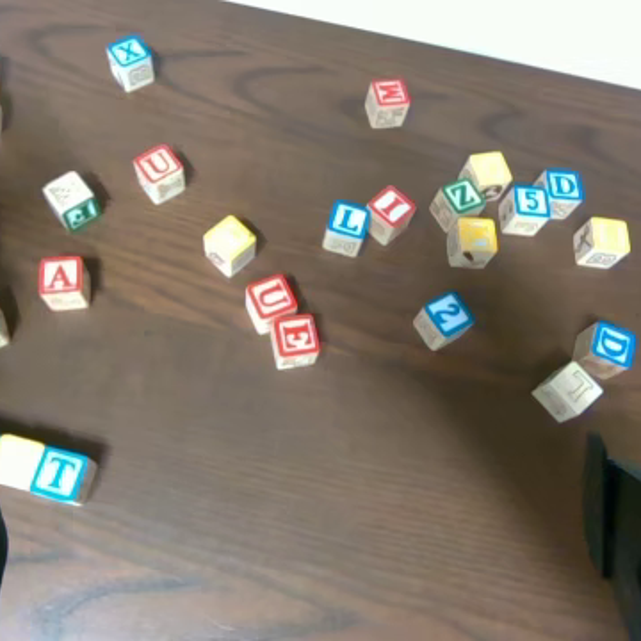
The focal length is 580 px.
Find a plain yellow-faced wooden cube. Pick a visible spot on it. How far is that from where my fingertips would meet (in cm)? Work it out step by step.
Where the fingertips would meet: at (279, 529), depth: about 9.5 cm
Plain yellow-faced wooden cube: at (11, 470), depth: about 37.1 cm
Ahead = object depth - fingertip depth = 37.1 - 9.5 = 27.6 cm
Right of the fingertips: about -17.4 cm
Down from the fingertips: about 6.4 cm
Distance = sqrt(ahead^2 + right^2 + down^2) = sqrt(27.6^2 + (-17.4)^2 + 6.4^2) = 33.2 cm
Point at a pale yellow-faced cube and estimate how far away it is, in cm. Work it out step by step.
Pixel: (600, 241)
Opposite edges: (601, 218), (601, 267)
Apparent size = 267 - 218 = 49 px
Physical size: about 4.2 cm
Distance from the camera = focal length * physical size / apparent size = 580 * 4.2 / 49 = 49.7 cm
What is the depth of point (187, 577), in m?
0.38
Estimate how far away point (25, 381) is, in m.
0.42
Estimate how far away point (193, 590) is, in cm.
38.0
